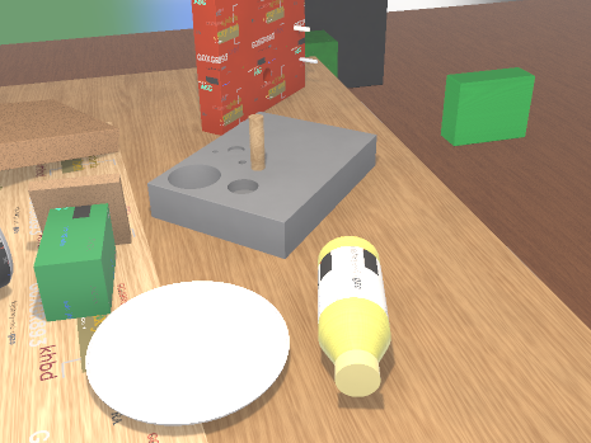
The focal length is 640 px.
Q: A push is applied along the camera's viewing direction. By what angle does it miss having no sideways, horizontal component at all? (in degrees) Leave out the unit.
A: 58
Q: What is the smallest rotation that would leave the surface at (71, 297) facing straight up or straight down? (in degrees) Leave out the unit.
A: 90
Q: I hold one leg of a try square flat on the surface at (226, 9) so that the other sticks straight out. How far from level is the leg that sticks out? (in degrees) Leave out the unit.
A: 0
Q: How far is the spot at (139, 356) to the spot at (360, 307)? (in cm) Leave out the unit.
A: 17
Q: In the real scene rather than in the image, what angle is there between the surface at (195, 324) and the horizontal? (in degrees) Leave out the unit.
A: 0
